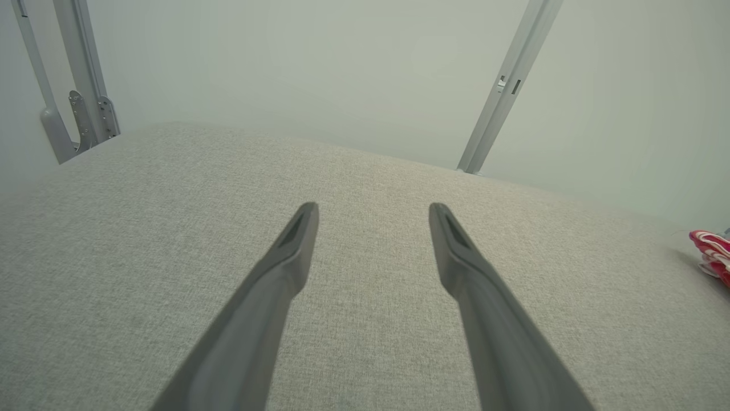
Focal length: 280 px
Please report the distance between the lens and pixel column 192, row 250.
Around 22.1 cm
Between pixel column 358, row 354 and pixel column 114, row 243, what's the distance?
Around 20.8 cm
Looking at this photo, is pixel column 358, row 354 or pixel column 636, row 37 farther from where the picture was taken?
Pixel column 636, row 37
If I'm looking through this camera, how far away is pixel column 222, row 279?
Around 20.5 cm
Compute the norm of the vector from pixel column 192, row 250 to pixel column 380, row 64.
Around 58.2 cm
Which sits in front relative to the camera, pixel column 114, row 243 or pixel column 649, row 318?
Pixel column 114, row 243
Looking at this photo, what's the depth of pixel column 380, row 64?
Around 64.8 cm
